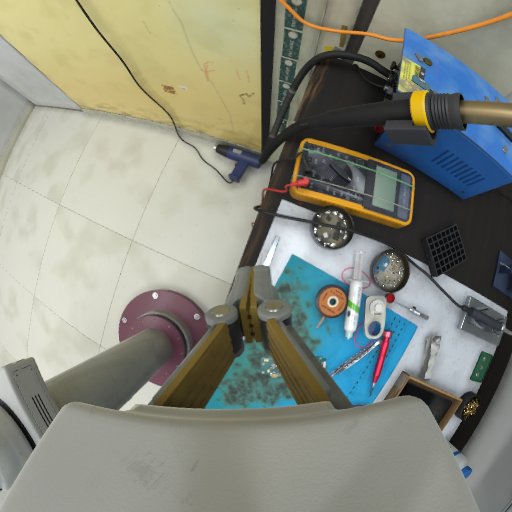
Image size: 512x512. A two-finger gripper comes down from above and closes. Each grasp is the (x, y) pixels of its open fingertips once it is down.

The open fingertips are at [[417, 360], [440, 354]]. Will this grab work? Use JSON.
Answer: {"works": true}

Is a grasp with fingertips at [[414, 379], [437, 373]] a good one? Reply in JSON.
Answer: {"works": false, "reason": "blocked"}

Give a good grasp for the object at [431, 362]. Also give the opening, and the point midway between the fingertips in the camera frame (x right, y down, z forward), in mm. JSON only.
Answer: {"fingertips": [[420, 354], [438, 356]], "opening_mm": 44, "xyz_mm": [289, 166, 328]}

